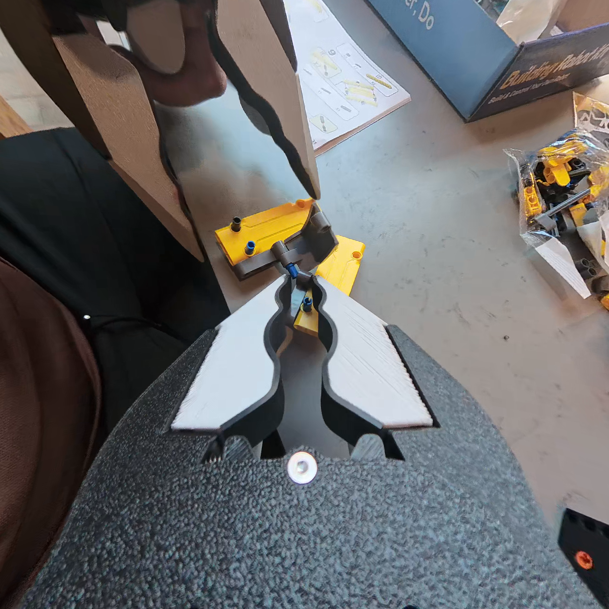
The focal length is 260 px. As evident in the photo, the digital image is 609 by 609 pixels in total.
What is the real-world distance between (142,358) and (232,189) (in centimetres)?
17.6

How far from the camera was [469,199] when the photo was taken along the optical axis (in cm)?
20.9

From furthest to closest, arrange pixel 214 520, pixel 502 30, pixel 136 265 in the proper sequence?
pixel 136 265, pixel 502 30, pixel 214 520

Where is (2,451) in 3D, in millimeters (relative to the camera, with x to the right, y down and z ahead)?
(-165, 80, 139)

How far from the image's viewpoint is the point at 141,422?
0.209 feet

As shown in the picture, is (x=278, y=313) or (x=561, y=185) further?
(x=561, y=185)

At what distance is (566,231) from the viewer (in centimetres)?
20.2

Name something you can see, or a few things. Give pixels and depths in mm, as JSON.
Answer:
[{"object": "yellow-and-grey brick assembly", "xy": [263, 230], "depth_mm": 160}, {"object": "table", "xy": [428, 230], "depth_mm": 194}]

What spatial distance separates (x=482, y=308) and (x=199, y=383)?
18.9cm

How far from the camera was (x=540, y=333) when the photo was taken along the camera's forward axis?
17.9 centimetres

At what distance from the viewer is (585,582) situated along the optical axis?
12.3 cm

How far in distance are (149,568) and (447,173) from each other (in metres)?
0.272

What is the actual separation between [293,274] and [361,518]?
118 mm

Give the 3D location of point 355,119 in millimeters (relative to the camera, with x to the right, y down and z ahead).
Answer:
(44, -157, 218)

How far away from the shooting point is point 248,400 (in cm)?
6.9

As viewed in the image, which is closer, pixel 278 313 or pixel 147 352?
pixel 278 313

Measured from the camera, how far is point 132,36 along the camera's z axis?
11.7cm

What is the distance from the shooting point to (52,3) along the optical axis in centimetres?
9.2
